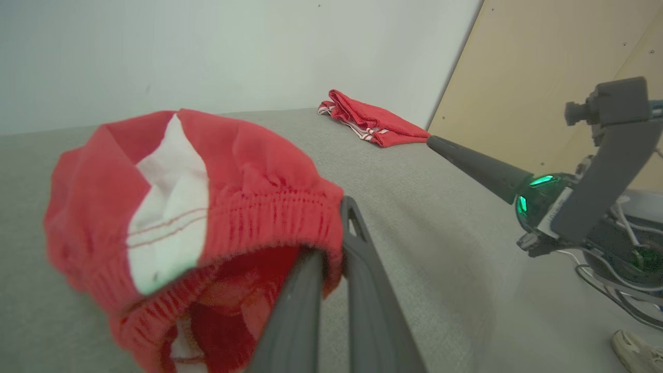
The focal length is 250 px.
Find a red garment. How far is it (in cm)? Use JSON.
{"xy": [378, 126], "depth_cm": 46.3}
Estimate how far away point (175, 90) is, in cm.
49.8
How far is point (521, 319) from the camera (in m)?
0.234
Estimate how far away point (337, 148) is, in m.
0.392
